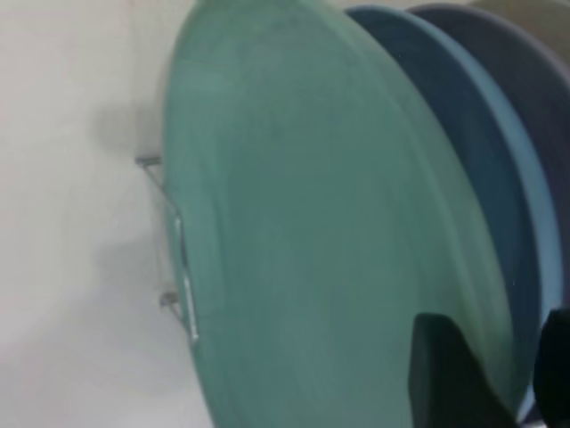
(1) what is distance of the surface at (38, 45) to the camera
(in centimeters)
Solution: Depth: 29.2 cm.
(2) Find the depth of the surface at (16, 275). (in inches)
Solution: Around 12.0 in.
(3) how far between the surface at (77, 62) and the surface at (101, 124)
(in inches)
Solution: Looks like 1.4 in.
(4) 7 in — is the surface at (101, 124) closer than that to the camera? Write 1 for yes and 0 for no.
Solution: 0
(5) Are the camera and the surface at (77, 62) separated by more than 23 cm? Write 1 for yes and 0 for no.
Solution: 1
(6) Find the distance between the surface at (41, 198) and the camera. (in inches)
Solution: About 12.0 in.
